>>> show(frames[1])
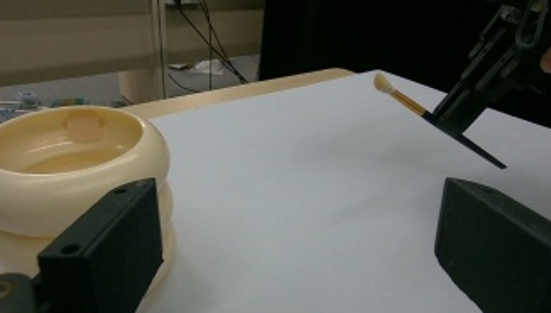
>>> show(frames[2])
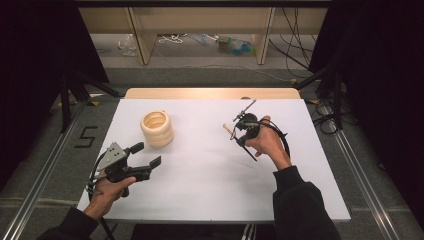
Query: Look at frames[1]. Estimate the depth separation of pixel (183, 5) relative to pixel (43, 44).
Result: 0.216 meters farther.
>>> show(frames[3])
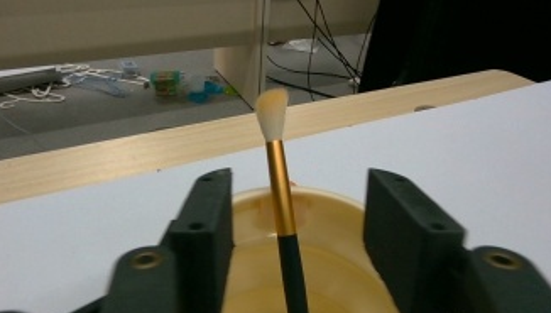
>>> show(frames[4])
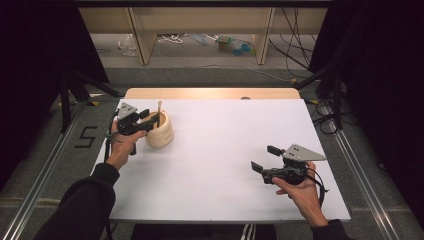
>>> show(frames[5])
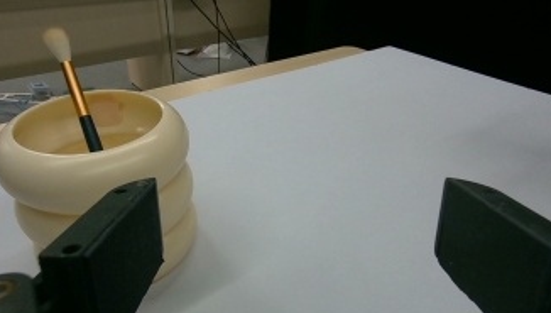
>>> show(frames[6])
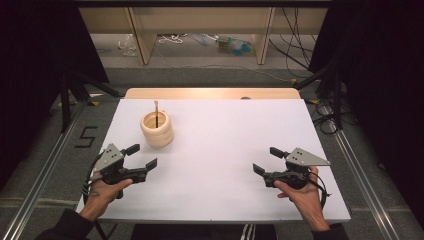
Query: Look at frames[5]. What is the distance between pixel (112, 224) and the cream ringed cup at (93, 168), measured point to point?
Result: That's roughly 0.113 meters.
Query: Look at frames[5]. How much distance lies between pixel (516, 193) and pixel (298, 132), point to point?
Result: 0.217 meters or so.
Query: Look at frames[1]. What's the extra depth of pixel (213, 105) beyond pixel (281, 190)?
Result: Roughly 0.163 meters.
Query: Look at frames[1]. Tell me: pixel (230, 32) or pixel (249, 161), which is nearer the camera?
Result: Pixel (249, 161) is nearer the lens.
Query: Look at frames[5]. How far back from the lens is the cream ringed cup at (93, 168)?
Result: Close to 0.171 meters.
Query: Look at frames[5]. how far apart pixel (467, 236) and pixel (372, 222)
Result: Somewhere around 0.208 meters.
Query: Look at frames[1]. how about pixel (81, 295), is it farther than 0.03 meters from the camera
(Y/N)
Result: Y
